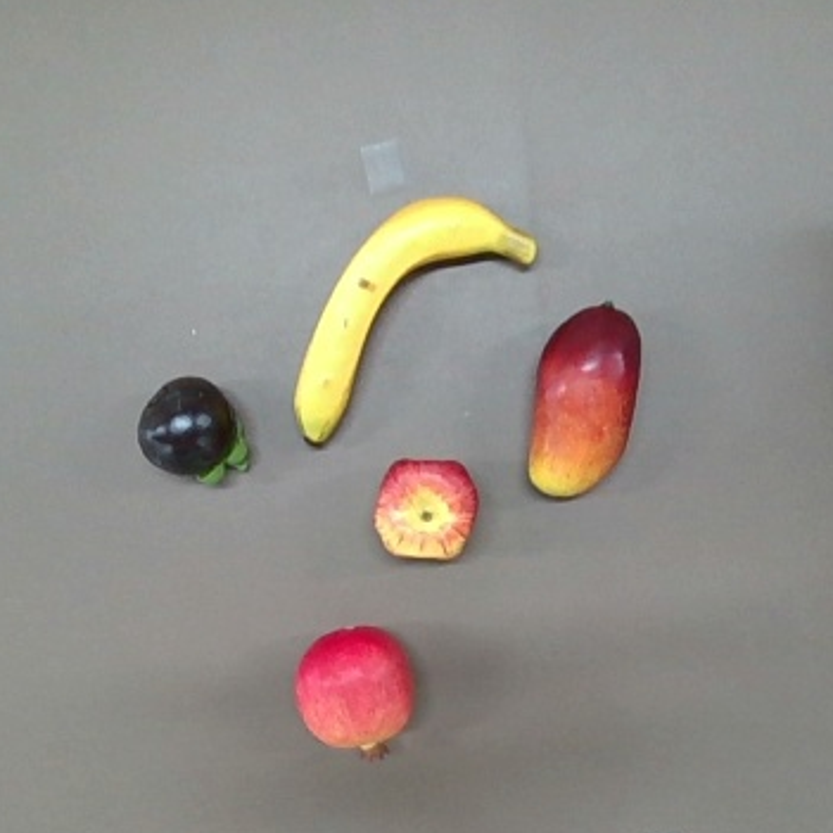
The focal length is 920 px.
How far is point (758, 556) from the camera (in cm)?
62.2
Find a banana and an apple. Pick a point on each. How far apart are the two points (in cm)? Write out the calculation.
Banana: pixel (359, 302), depth ≈ 56.6 cm
Apple: pixel (428, 513), depth ≈ 56.3 cm
Offset across the image ≈ 13.7 cm
Depth offset = 56.6 - 56.3 = 0.3 cm
Total distance = sqrt(offset across the image^2 + depth offset^2) = sqrt(13.7^2 + 0.3^2) = 13.7 cm
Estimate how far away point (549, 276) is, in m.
0.60
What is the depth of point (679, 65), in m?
0.58
